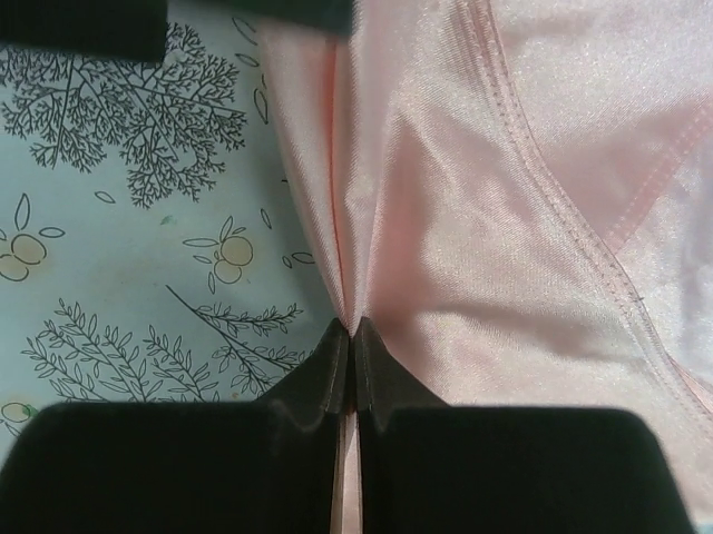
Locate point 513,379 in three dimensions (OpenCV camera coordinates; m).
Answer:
(0.057, 0.039, 0.158)

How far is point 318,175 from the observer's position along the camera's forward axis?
0.123 m

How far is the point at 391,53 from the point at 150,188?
0.079 meters

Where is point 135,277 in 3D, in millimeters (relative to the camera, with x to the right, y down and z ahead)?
(-70, 2, 137)

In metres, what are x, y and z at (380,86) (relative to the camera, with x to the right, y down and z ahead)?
(0.006, -0.051, 0.120)

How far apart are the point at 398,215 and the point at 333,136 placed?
0.030 meters

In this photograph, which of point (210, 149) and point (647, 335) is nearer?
point (210, 149)

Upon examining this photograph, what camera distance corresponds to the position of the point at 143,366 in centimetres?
14.7

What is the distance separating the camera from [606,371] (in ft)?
0.530

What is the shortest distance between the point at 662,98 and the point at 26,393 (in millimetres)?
228

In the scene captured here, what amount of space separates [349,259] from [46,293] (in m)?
0.095

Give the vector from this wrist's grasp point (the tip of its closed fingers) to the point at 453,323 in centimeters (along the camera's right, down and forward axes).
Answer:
(3.4, -0.2, -0.3)

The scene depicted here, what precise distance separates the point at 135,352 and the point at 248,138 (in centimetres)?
8.0

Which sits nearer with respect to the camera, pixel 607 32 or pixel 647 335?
pixel 607 32

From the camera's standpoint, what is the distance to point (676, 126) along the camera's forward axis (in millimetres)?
141

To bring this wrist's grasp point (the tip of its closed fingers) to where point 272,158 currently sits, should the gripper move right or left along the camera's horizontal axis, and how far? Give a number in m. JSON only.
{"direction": "left", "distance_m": 0.024}

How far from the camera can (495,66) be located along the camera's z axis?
125 millimetres

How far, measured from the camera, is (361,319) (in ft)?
0.450

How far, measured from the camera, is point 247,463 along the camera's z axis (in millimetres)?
31

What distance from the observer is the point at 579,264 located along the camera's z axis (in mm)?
145

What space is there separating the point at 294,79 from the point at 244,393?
10.5cm

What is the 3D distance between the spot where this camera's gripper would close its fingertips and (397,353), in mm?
17

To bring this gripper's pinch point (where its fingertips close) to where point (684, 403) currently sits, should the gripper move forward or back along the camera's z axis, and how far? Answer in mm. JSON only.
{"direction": "forward", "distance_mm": 22}

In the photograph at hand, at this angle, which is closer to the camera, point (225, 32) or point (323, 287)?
point (225, 32)

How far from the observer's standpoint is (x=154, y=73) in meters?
0.120
